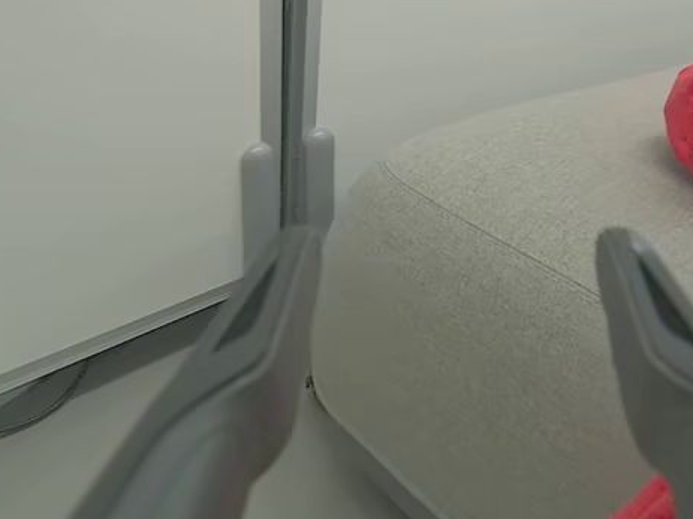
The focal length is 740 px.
If I'm looking through this camera, how far away is the spot at pixel (142, 20)? Use centimetres. 65.9
If I'm looking through this camera, how far away is the spot at pixel (386, 450)? Use centimetres. 57.6
If I'm looking through this camera, how far away is the spot at pixel (95, 65)? Use centimetres. 65.1
